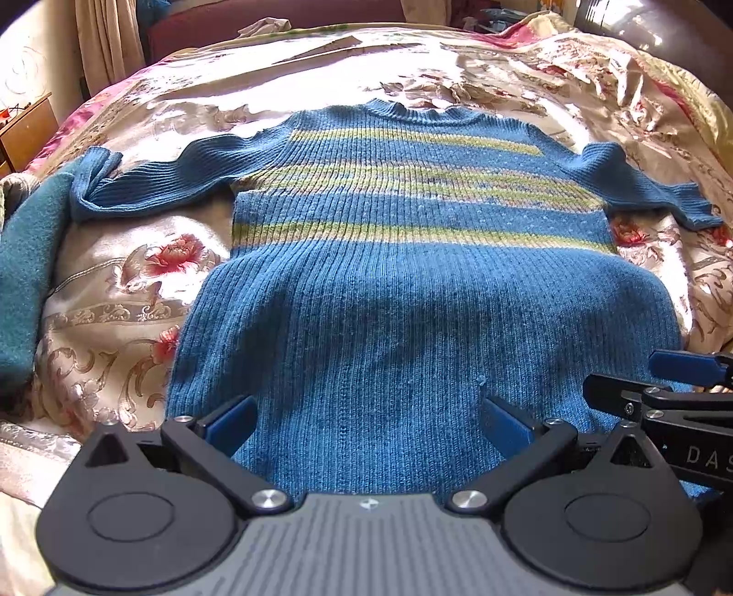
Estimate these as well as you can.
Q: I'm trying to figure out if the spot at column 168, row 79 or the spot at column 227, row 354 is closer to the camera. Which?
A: The spot at column 227, row 354.
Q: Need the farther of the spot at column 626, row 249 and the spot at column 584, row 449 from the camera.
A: The spot at column 626, row 249.
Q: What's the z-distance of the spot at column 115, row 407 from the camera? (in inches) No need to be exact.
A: 7 inches.
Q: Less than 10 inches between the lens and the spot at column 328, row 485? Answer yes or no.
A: Yes.
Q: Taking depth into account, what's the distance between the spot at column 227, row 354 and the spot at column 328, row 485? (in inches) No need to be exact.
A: 3 inches.
